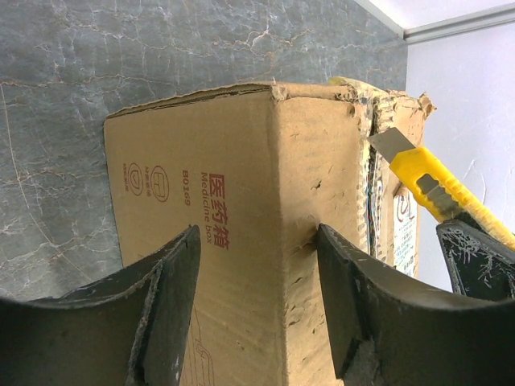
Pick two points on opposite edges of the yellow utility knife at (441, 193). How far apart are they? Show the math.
True size ≈ 2.1 cm
Opposite edges: (427, 208), (456, 179)
Apparent size = √((456 - 427)² + (208 - 179)²) = 41 px
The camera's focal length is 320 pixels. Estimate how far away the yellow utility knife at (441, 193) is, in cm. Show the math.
Depth = focal length · true size / apparent size = 320 · 2.1 / 41 = 16.4 cm
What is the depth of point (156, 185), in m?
0.20
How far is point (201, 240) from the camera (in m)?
0.17
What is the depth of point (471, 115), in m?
0.68
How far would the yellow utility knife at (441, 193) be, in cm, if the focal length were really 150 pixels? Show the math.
Depth = focal length · true size / apparent size = 150 · 2.1 / 41 = 7.7 cm
